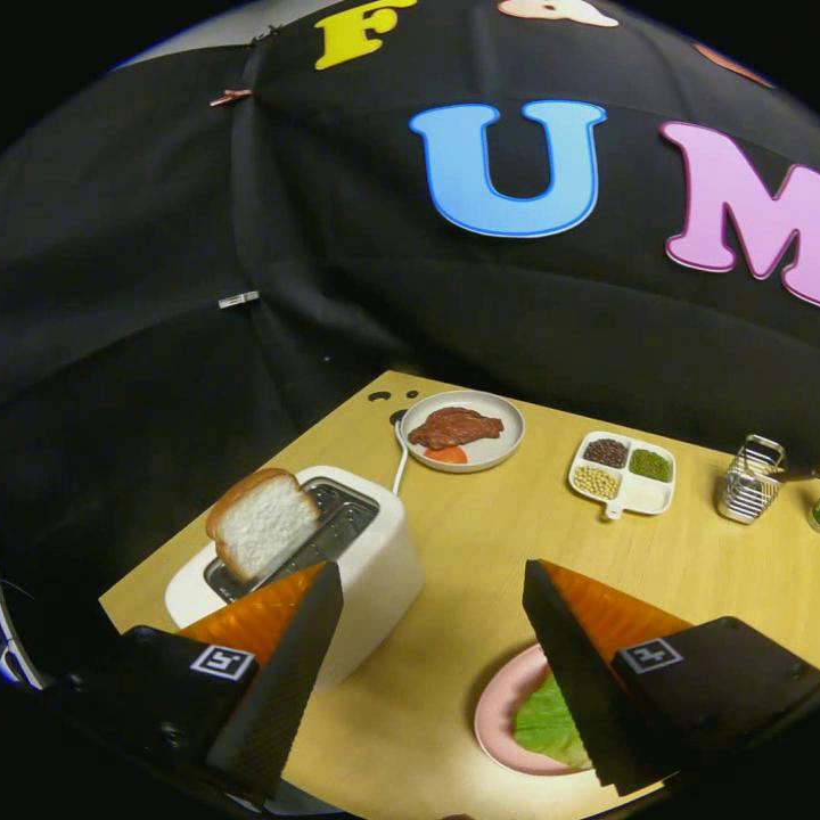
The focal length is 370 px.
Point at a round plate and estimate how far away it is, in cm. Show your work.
Position in the image: (489, 449)
Endpoints: (395, 431), (525, 431)
Size in the image = 525 - 395 = 130 px
Physical size ~ 21.6 cm
Distance = focal length * physical size / size in the image = 370 * 21.6 / 130 = 61.5 cm
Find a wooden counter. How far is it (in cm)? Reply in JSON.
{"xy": [494, 535], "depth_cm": 45.3}
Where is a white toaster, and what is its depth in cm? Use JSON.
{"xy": [382, 564], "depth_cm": 27.0}
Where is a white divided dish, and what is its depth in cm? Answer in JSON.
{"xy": [621, 470], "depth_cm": 49.8}
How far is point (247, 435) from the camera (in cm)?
87.0
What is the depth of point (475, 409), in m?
0.673
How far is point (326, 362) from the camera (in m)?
0.923
